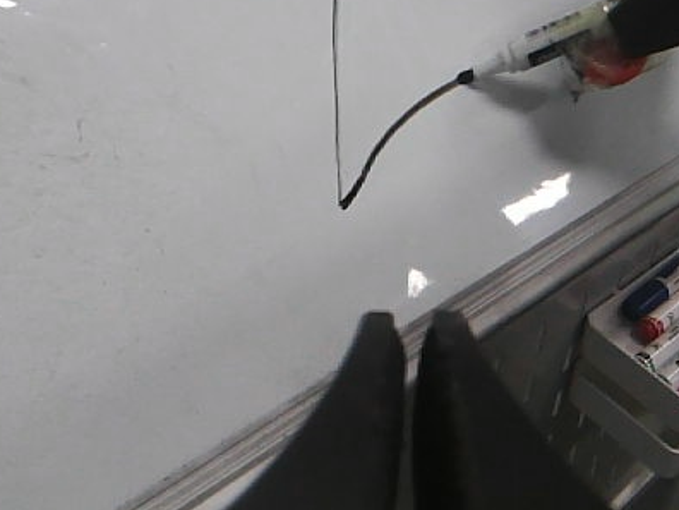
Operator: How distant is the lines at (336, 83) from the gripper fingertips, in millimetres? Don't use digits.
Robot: two hundred eight millimetres
